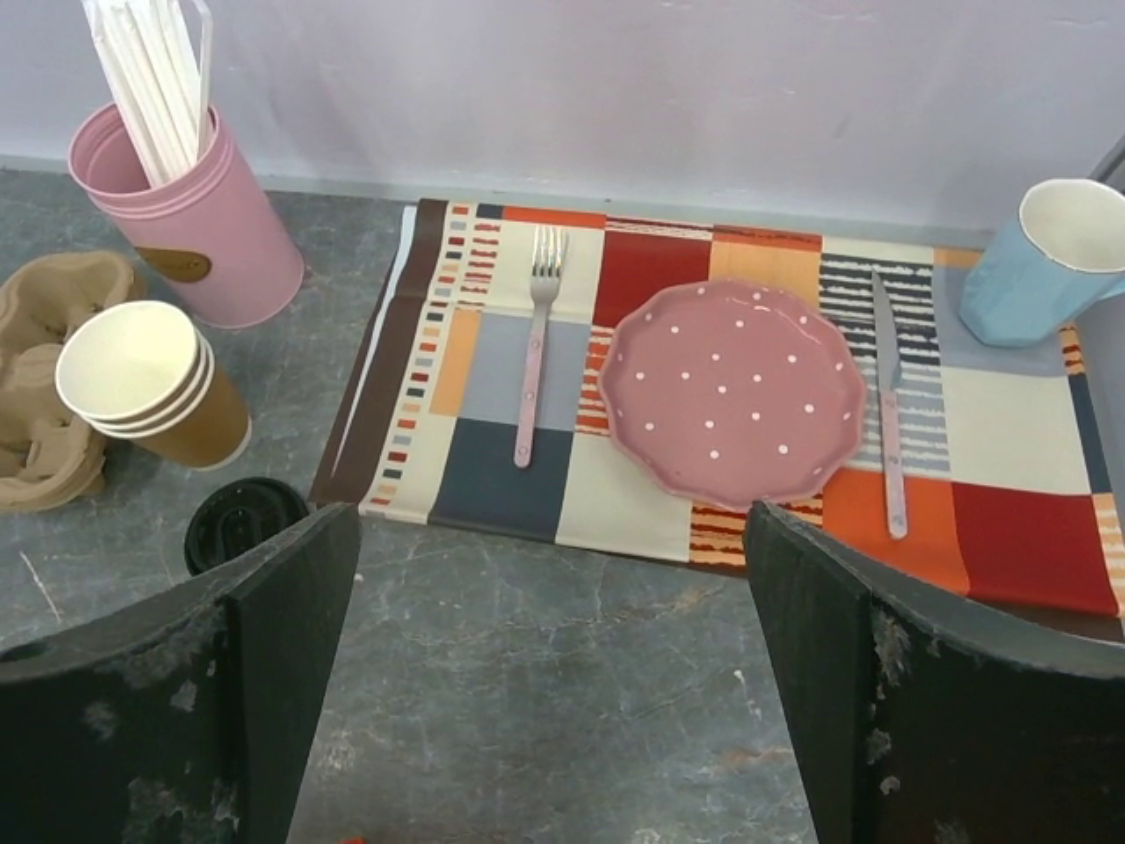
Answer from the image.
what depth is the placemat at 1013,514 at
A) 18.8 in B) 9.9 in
A
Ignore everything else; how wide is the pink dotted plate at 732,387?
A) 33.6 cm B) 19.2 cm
B
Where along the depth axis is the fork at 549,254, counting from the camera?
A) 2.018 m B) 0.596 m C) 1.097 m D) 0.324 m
B
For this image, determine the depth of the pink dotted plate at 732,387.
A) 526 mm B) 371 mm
A
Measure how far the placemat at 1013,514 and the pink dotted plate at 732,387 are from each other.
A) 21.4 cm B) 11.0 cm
A
